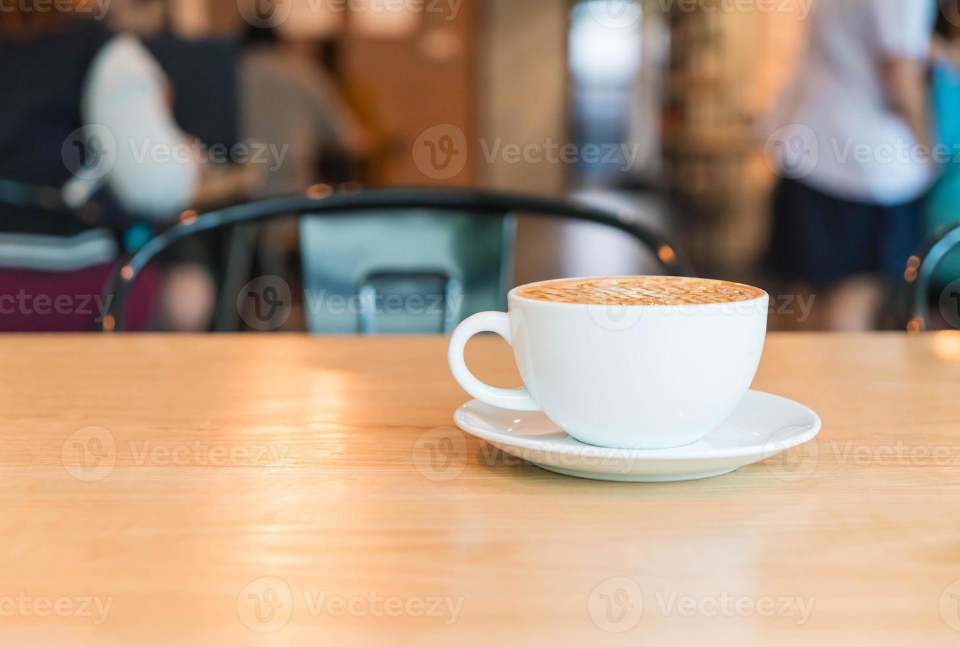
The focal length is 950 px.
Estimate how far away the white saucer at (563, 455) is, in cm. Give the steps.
Endpoints: (459, 428), (819, 416)
Actual span ≈ 14.7 cm
Span in pixels = √((819 − 459)² + (428 − 416)²) = 360 px
Distance from the camera = focal length × actual span ÷ span in pixels = 950 × 14.7 ÷ 360 = 38.8 cm
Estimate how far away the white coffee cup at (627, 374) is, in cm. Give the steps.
Endpoints: (447, 362), (760, 362)
Actual span ≈ 12.6 cm
Span in pixels = 760 − 447 = 313 px
Distance from the camera = focal length × actual span ÷ span in pixels = 950 × 12.6 ÷ 313 = 38.2 cm
